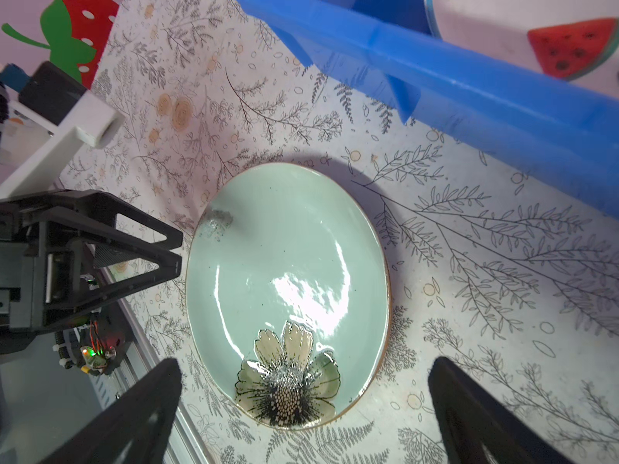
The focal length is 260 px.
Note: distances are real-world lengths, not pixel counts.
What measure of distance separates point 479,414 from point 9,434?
0.826 m

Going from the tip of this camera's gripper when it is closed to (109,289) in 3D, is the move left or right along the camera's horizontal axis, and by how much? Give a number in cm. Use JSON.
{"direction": "left", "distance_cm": 13.1}

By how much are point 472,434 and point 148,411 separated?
94 millimetres

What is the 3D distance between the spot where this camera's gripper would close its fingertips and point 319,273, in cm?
12.7

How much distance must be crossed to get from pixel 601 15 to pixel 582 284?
0.124 metres

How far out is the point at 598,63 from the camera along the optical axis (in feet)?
0.394

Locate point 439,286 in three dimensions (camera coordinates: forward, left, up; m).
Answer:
(0.178, -0.087, -0.034)

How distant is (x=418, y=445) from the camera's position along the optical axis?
0.181m

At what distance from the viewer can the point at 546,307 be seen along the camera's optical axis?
15.2 centimetres

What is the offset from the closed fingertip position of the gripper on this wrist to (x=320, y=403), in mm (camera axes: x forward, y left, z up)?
(102, -10, -71)

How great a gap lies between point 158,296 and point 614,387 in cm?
38.7

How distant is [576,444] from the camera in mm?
145

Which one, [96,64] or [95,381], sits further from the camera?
[96,64]

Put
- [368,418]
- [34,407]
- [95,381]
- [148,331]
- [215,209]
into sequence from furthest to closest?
1. [34,407]
2. [95,381]
3. [148,331]
4. [215,209]
5. [368,418]

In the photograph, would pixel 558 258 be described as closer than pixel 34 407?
Yes

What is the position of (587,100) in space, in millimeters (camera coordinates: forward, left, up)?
(74, -78, 35)

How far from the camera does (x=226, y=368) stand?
9.64 inches

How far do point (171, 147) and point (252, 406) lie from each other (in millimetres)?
282

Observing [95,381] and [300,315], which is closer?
[300,315]

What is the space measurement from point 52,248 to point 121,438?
13.9cm

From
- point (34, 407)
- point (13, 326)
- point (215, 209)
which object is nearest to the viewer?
point (13, 326)

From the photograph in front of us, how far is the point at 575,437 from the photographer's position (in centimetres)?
14.5

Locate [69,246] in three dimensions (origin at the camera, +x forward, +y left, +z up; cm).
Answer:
(15.9, 14.8, -0.8)

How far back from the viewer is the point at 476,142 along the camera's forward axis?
15.5 cm

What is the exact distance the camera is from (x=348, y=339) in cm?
19.9

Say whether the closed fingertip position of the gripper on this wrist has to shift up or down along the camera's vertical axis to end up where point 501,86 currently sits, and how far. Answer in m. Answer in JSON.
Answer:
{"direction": "up", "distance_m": 0.092}

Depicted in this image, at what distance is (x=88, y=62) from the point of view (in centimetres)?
45.3
